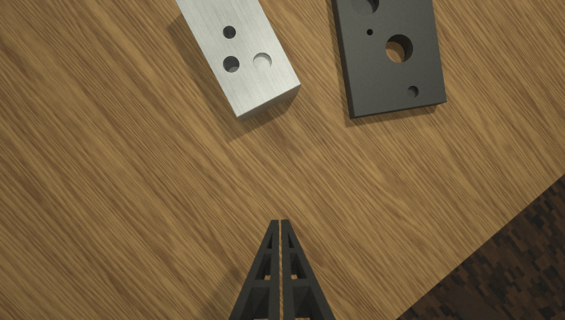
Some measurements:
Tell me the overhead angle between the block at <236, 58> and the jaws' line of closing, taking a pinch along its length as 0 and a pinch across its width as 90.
Around 63 degrees
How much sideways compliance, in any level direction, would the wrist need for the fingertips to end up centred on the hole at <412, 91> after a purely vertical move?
Around 151 mm
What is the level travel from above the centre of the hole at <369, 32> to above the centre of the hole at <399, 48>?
Around 29 mm
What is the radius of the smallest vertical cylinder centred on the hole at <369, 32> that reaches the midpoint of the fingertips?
Around 164 mm
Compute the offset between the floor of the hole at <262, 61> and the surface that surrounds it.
Around 3 mm
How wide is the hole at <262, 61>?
Around 15 mm
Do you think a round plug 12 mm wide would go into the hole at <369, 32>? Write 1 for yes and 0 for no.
0
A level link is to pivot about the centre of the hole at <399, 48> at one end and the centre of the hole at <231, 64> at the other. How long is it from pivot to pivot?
Around 143 mm
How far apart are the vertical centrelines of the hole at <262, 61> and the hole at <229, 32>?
Around 34 mm
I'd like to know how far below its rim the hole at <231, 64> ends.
Around 20 mm
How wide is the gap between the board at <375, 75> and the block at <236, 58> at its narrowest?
Around 44 mm
